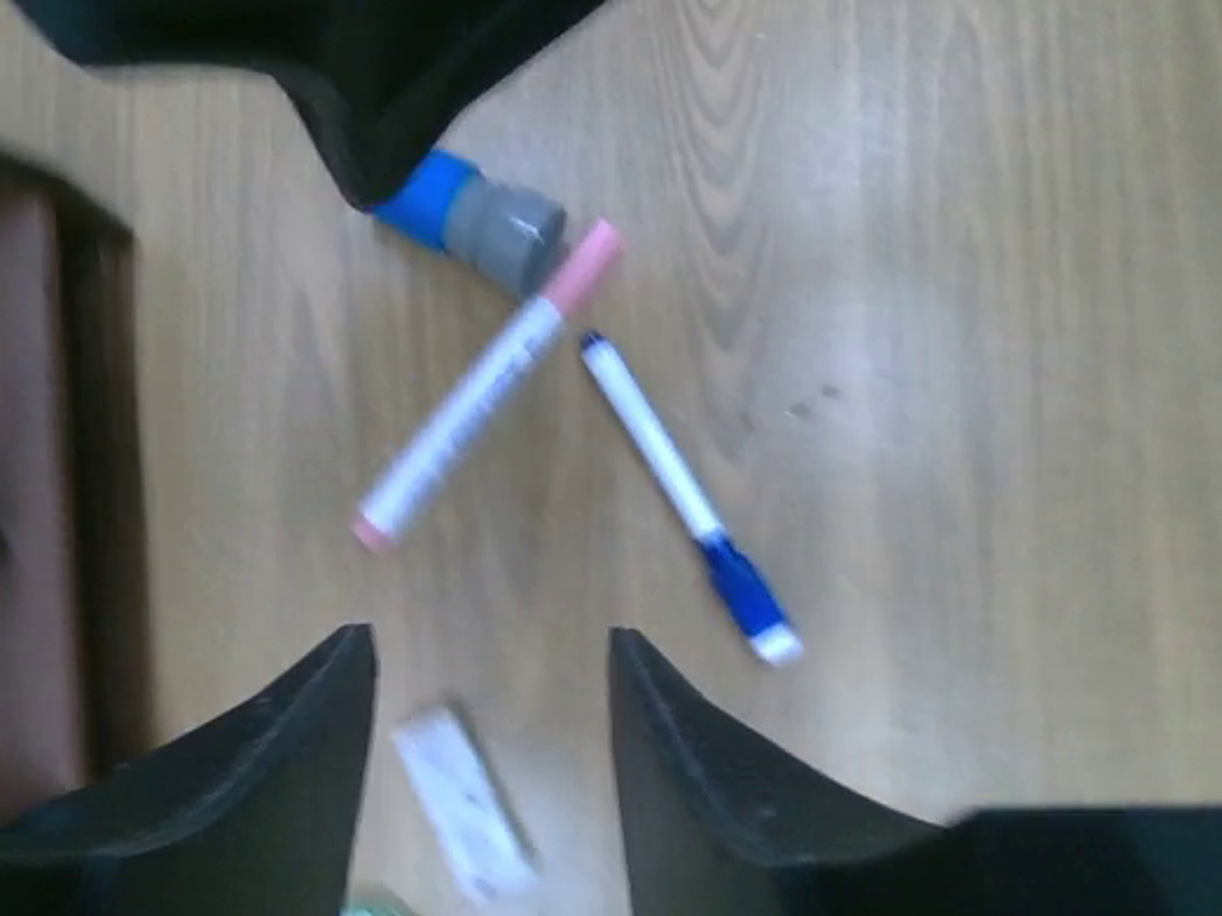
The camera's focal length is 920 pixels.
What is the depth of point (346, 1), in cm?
10.0
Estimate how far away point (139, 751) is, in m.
0.29
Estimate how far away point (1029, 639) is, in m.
0.27
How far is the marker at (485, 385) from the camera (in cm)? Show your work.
Real span ≈ 12.4 cm
Endpoints: (362, 543), (611, 227)
Apparent span = sqrt((611 - 362)^2 + (543 - 227)^2) = 402 px
Depth = focal length * real span / apparent span = 920 * 12.4 / 402 = 28.4 cm
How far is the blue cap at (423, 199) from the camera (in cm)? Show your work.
Real span ≈ 2.6 cm
Endpoints: (407, 233), (447, 153)
Apparent span = sqrt((447 - 407)^2 + (233 - 153)^2) = 89 px
Depth = focal length * real span / apparent span = 920 * 2.6 / 89 = 26.9 cm
